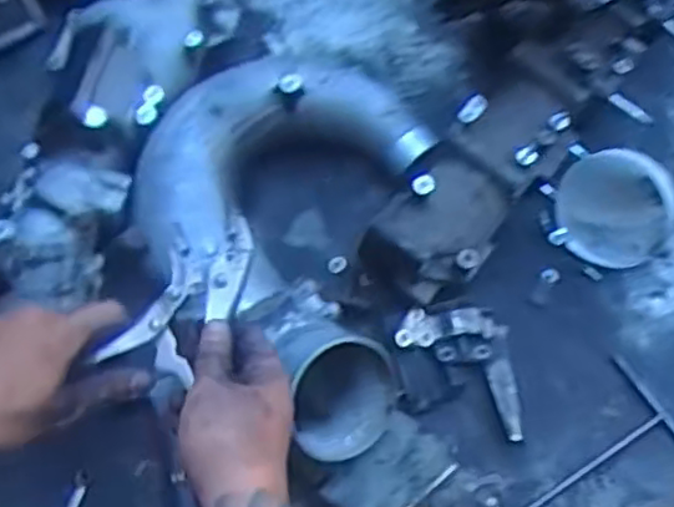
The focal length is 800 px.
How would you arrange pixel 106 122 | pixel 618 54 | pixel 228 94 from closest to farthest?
pixel 106 122 → pixel 228 94 → pixel 618 54

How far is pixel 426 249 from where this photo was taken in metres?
0.873

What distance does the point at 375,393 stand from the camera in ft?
2.648

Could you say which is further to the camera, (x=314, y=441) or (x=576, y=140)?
(x=576, y=140)

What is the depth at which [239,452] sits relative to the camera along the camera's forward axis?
453 millimetres

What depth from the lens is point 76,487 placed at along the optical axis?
2.702ft

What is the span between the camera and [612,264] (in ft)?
3.296

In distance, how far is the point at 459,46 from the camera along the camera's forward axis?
1.056 metres

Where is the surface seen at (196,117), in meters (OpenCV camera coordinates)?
(-0.148, -0.142, 0.843)

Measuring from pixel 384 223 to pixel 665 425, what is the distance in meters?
0.408

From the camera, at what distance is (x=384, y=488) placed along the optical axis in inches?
29.28

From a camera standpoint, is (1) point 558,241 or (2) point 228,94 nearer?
(2) point 228,94

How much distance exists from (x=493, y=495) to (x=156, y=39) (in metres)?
0.583

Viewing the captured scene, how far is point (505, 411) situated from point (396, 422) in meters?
0.172

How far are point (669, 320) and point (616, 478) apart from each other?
0.213 meters

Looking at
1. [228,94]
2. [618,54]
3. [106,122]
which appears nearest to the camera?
[106,122]

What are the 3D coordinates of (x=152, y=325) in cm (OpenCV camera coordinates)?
(-11.7, 4.6, 50.7)

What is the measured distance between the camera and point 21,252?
73.7cm

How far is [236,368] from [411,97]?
630 mm

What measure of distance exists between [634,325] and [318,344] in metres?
0.451

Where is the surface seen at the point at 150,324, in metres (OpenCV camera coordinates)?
(-0.118, 0.045, 0.505)

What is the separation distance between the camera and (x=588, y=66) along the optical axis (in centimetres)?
98.6

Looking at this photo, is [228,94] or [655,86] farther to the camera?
[655,86]
